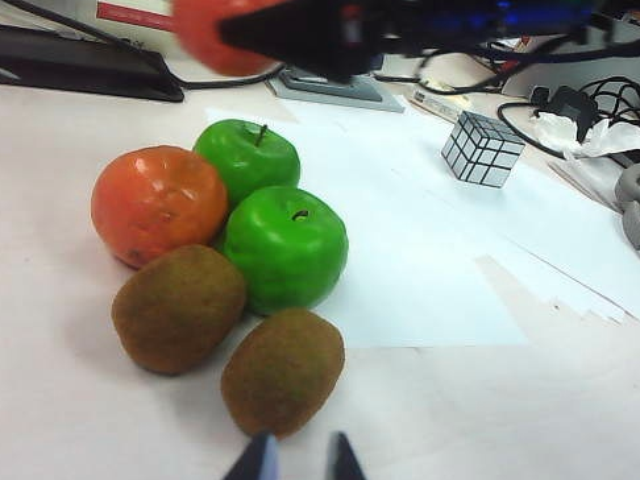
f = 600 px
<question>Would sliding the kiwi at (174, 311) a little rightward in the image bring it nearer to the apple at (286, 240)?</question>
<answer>yes</answer>
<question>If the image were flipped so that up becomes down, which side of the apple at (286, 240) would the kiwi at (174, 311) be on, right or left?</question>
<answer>left</answer>
